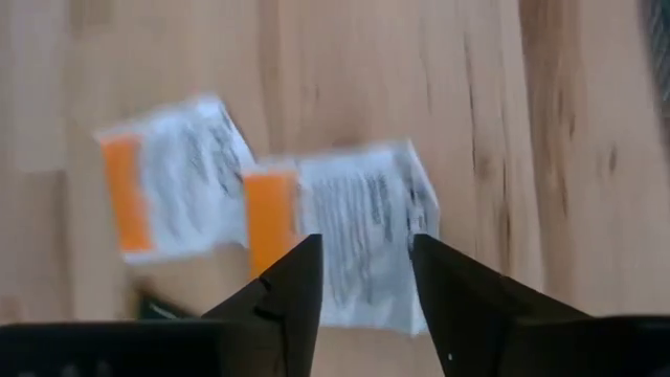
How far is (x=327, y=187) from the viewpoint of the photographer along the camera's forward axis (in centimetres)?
13.1

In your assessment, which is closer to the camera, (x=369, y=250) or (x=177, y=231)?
(x=369, y=250)

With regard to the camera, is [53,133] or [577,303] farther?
[53,133]

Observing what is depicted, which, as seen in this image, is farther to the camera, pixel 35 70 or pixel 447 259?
pixel 35 70

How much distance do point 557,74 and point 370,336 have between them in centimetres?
11.0

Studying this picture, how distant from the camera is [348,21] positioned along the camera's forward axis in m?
0.13

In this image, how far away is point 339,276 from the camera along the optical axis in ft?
0.42

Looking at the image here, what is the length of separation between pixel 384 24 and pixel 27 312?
239 millimetres

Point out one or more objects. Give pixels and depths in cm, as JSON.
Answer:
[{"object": "orange-and-white sachet", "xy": [345, 226], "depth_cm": 12.7}]

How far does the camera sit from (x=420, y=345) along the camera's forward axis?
0.12 m

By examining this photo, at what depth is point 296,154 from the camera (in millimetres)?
137

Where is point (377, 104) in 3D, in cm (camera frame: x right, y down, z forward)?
(1.4, -3.2, 12.7)

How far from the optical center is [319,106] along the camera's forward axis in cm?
13.4

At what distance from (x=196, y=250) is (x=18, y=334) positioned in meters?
0.12

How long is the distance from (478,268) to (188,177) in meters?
0.12

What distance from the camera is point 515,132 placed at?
112mm

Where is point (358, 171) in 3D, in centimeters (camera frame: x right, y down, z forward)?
(0.7, -0.7, 12.7)

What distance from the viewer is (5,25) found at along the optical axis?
0.653 feet
